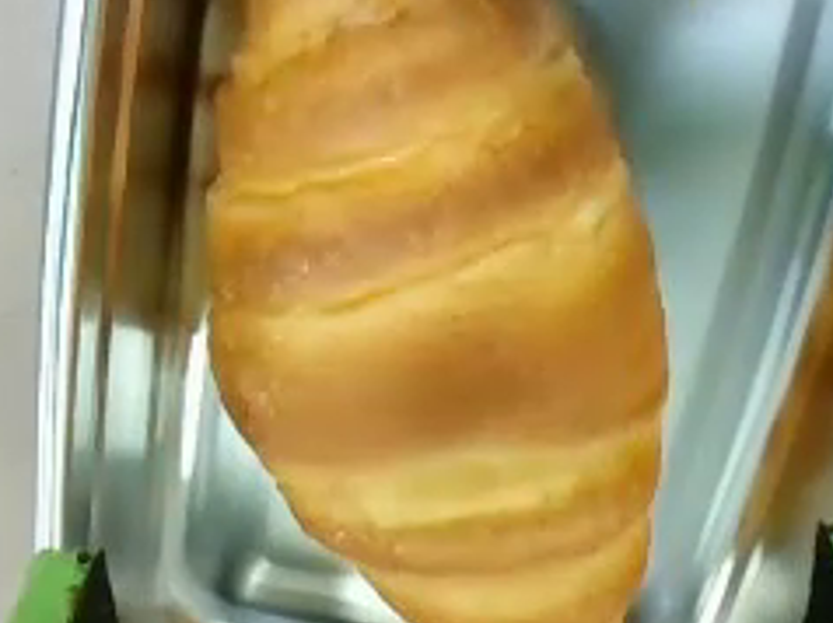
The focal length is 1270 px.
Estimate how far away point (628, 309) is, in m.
0.172
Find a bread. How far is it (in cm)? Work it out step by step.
Location: (439, 334)
Opposite edges: (208, 255), (652, 255)
Size in pixels = 652 - 208 = 444 px
Physical size ~ 6.2 cm
Distance from the camera = focal length * physical size / size in pixels = 1270 * 6.2 / 444 = 17.7 cm
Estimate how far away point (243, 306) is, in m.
0.175
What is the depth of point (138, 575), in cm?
21.7
